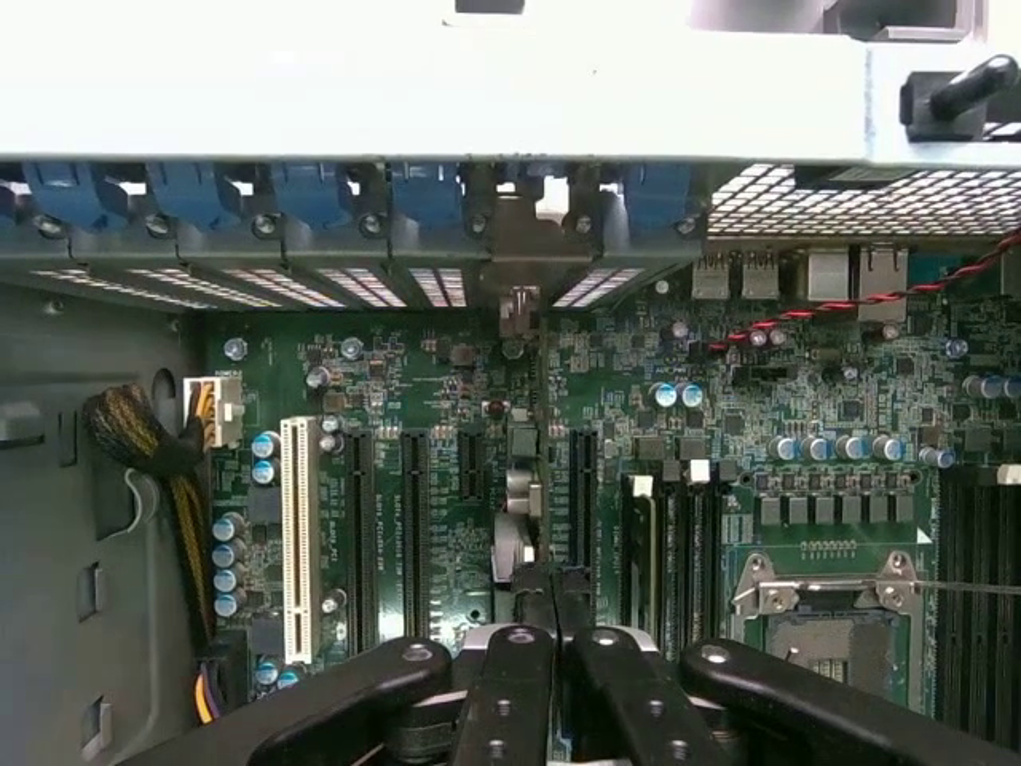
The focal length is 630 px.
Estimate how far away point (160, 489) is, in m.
0.20
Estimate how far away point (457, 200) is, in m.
0.11
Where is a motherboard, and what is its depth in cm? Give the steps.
Location: (736, 490)
Opposite edges: (211, 480), (963, 500)
Apparent size = √((963 - 211)² + (500 - 480)²) = 752 px
Real size ≈ 28.2 cm
Depth = focal length × real size / apparent size = 630 × 28.2 / 752 = 23.6 cm
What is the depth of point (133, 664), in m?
0.19
